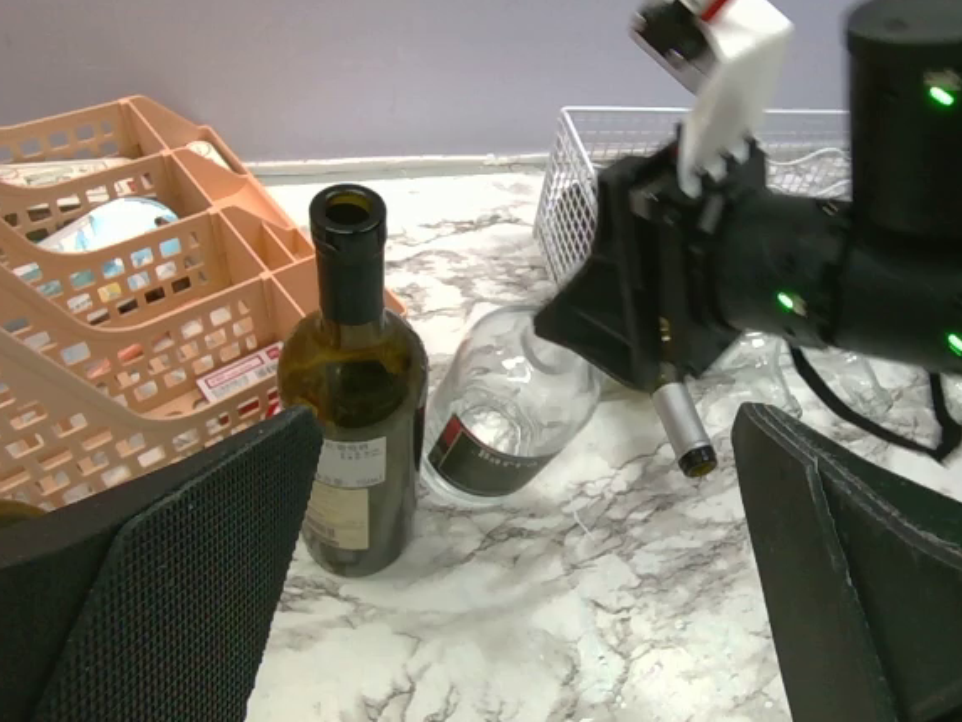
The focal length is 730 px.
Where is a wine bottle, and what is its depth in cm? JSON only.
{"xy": [353, 351], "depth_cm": 33.1}
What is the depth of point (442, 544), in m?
0.503
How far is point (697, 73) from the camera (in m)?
0.257
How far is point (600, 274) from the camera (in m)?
0.317
